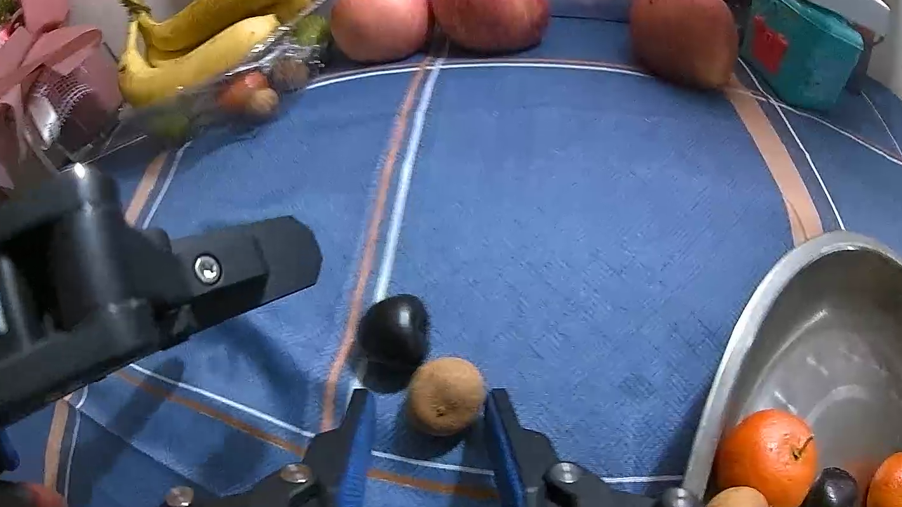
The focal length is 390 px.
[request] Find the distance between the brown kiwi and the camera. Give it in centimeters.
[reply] 11.9cm.
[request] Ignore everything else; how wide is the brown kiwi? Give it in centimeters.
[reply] 2.5cm.
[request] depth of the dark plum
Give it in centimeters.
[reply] 13.2cm.
